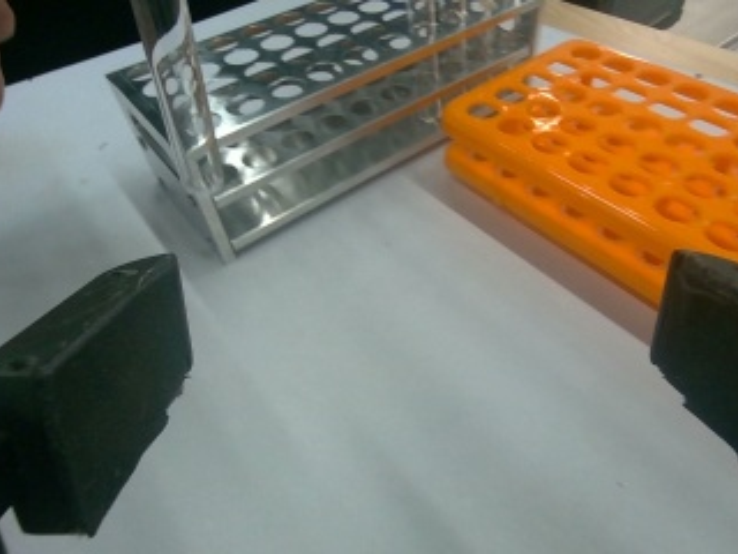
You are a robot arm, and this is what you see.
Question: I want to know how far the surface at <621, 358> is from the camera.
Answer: 21.7 cm.

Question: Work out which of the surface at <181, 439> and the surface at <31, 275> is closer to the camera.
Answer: The surface at <181, 439>.

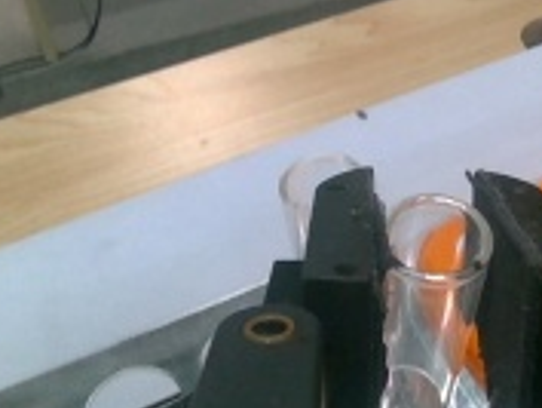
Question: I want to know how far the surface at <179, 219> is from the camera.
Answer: 26.3 cm.

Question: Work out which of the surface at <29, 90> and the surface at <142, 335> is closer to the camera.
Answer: The surface at <142, 335>.

